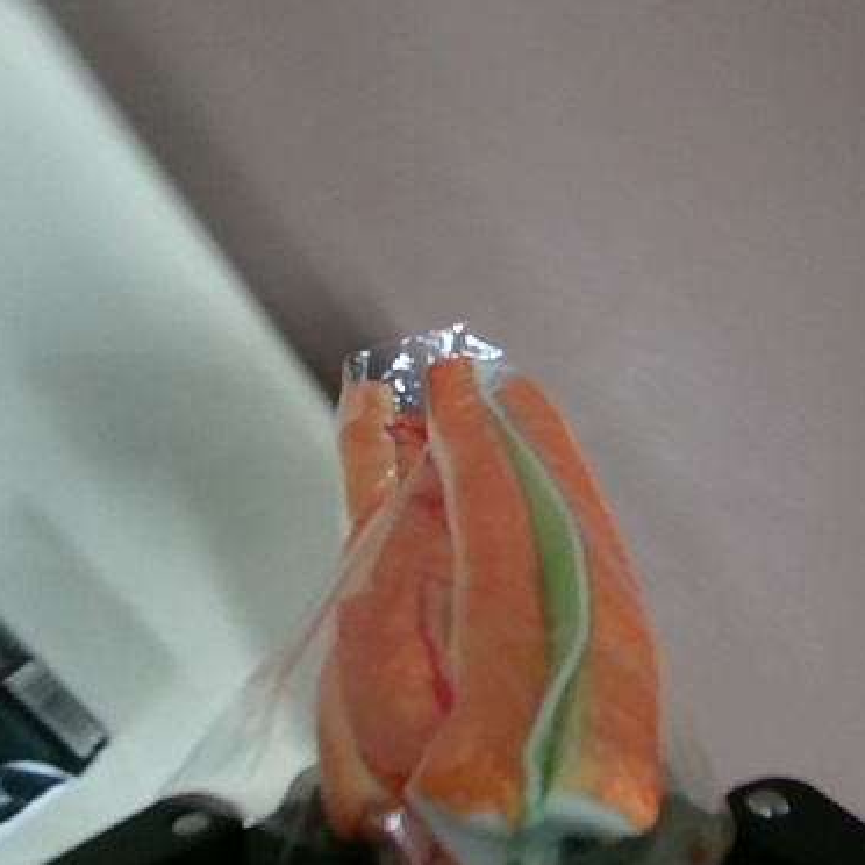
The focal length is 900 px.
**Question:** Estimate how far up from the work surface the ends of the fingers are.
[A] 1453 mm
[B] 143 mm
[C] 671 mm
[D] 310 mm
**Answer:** B

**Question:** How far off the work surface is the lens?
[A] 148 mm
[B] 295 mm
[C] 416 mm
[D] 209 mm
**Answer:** B

